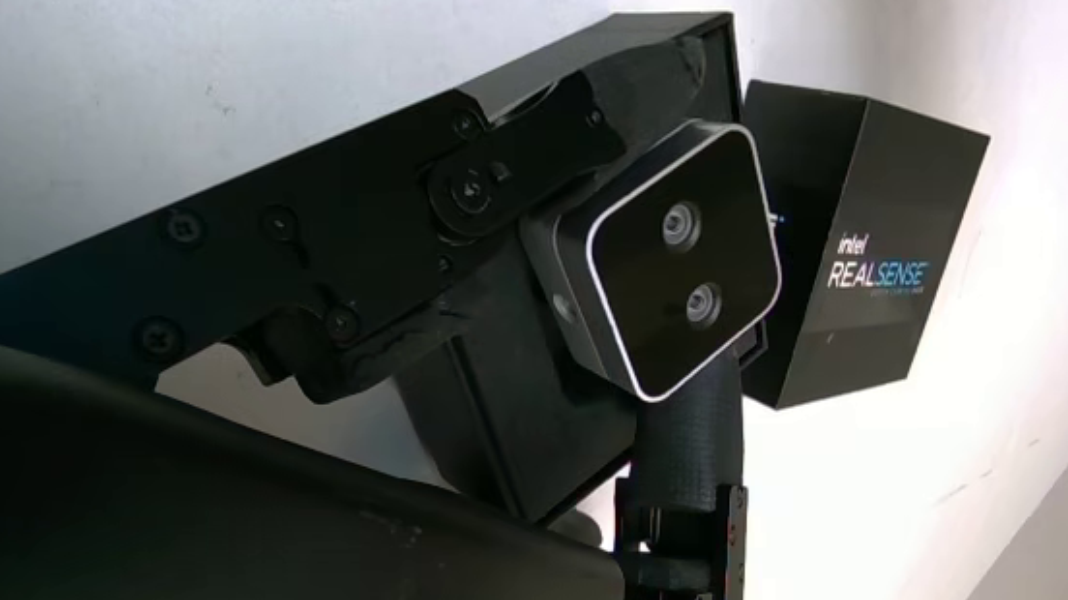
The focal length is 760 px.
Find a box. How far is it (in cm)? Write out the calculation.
Position in the image: (869, 179)
Edges: (822, 397), (870, 99)
Size in the image = sqrt((870 - 822)^2 + (397 - 99)^2) = 302 px
Real size: about 9.6 cm
Depth = focal length * real size / size in the image = 760 * 9.6 / 302 = 24.2 cm
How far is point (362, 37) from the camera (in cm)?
15.1
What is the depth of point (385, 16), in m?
0.152
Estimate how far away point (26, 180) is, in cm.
12.3
